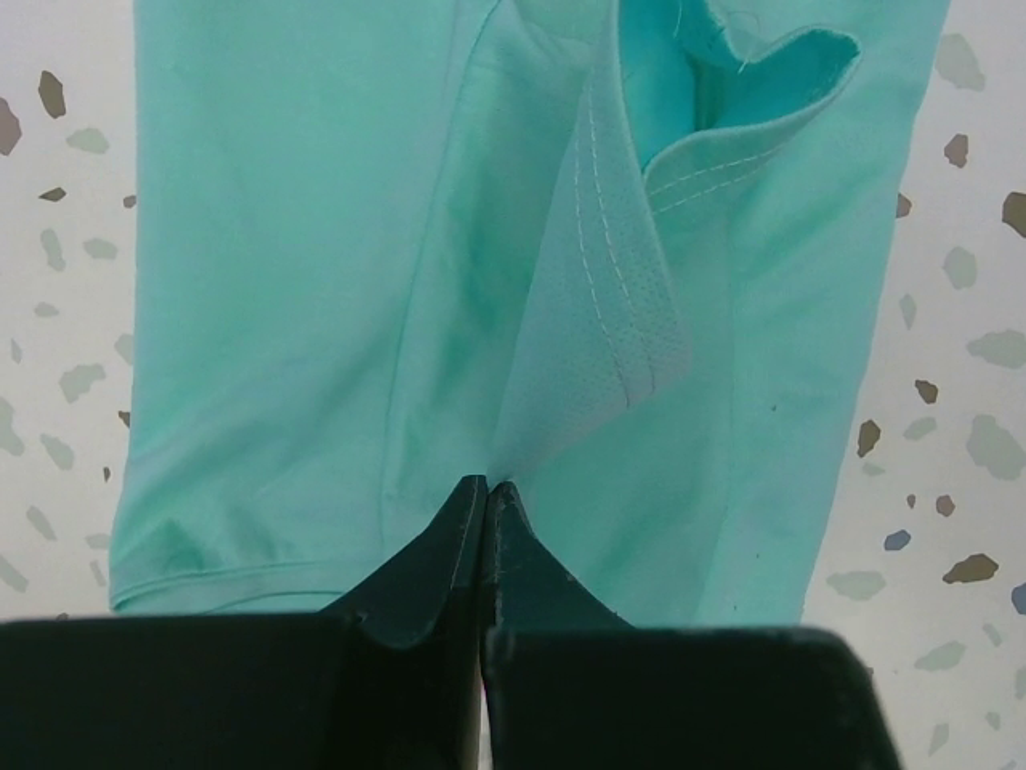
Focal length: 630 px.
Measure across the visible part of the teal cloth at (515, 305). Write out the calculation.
Real size ≈ 25.1 cm
Edges: (136, 296), (874, 314)
Size in pixels = √((874 - 136)² + (314 - 296)²) = 738 px
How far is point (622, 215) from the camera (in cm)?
13.8
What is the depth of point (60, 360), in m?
0.220
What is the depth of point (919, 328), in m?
0.211
